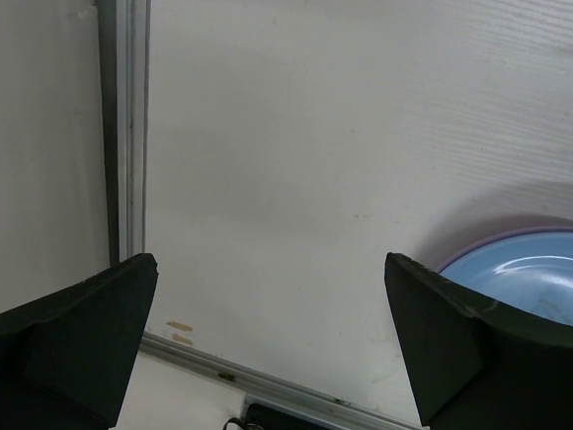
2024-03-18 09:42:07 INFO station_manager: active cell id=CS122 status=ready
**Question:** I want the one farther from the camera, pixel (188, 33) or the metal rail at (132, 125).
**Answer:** The metal rail at (132, 125).

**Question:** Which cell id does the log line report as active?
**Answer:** CS122

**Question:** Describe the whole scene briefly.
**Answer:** The camera looks down on a pale, slightly worn surface bordered by metal edging on the left and along the bottom. A shiny blue round dish sits at the right, partly out of frame. Two dark gripper fingers reach in from the lower corners.

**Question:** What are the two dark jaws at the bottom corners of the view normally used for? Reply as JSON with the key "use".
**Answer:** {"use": "gripping and holding objects"}

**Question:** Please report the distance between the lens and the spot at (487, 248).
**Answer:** 29.9 cm from the camera.

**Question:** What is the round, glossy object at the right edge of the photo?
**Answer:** A plate or shallow dish

